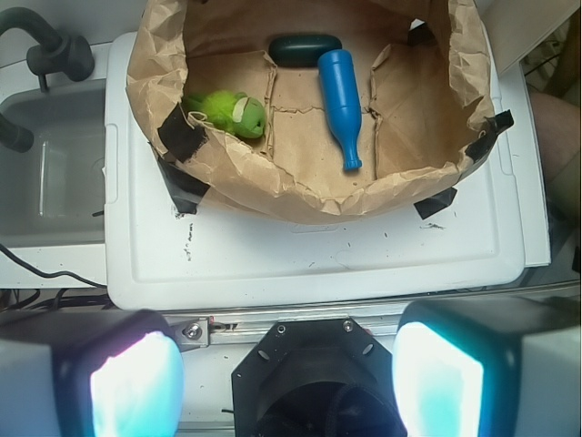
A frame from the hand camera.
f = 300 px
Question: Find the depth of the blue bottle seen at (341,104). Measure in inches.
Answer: approx. 10.7 inches

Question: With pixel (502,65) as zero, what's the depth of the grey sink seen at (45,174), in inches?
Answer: approx. 3.6 inches

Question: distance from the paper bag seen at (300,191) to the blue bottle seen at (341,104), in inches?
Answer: approx. 6.0 inches

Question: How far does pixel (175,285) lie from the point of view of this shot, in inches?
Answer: approx. 11.4 inches

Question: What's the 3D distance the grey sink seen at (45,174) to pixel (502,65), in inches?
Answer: approx. 22.4 inches

